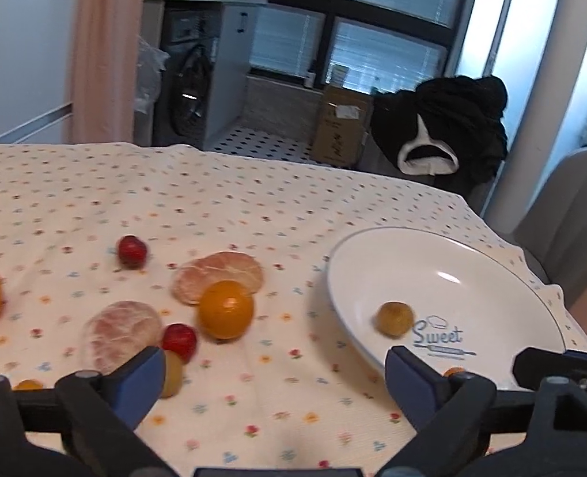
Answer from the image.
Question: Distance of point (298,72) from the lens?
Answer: 273.7 centimeters, roughly.

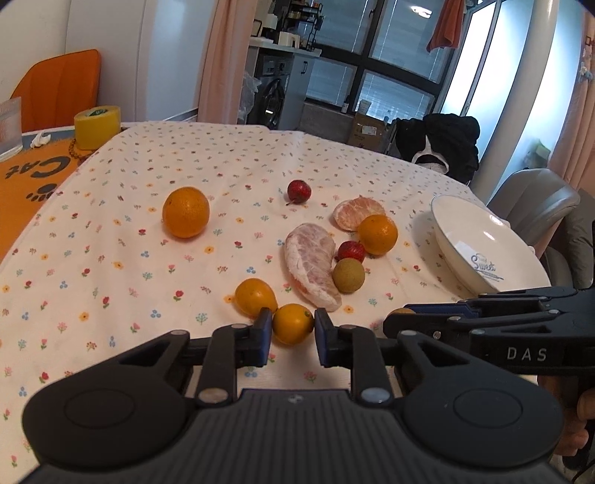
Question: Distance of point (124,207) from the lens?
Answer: 21.6 centimeters, roughly.

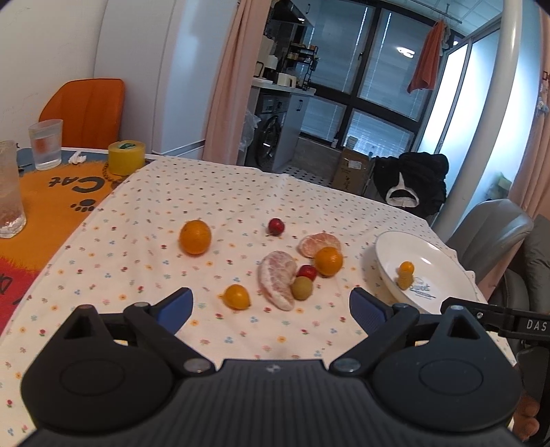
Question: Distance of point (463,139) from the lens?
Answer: 117.9 centimeters, roughly.

